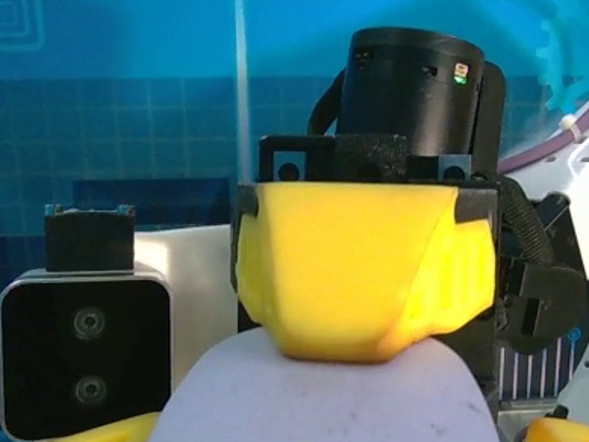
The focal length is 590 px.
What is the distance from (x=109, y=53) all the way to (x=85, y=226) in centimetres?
55.4

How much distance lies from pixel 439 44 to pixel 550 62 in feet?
1.676

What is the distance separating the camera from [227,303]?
168 millimetres

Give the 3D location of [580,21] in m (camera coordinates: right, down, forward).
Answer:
(0.327, -0.228, 0.649)

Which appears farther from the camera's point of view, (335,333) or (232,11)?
(232,11)

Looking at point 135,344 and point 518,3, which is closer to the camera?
point 135,344

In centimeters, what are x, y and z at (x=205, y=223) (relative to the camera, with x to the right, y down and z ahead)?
(-10.1, 0.3, 69.0)

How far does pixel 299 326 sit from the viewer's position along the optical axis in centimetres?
7.8

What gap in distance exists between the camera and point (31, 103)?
0.669 meters

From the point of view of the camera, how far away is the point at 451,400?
0.072 meters

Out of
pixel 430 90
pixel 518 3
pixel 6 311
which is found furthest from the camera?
pixel 518 3

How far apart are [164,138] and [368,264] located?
618mm

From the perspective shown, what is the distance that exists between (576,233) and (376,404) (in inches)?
9.27

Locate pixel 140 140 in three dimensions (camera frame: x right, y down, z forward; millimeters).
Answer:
(-170, -90, 675)

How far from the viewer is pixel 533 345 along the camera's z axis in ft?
0.838

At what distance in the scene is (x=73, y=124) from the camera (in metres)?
0.673

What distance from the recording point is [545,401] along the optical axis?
2.330 feet

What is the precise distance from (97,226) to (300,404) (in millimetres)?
101

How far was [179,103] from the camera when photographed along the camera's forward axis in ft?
2.189

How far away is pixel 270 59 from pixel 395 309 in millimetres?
610

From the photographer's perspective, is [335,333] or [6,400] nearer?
[335,333]

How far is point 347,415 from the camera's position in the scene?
2.72 inches

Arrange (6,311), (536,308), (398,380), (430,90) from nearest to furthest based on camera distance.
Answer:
(398,380) < (6,311) < (430,90) < (536,308)
